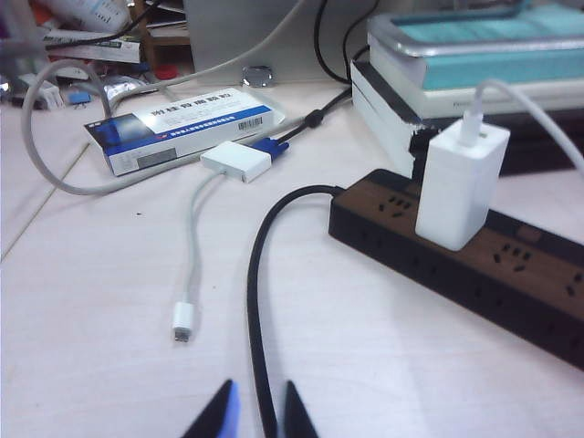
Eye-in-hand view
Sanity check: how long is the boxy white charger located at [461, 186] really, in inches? 3.3 inches
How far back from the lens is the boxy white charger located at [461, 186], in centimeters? 24.3 centimeters
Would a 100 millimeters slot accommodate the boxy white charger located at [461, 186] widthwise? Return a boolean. true
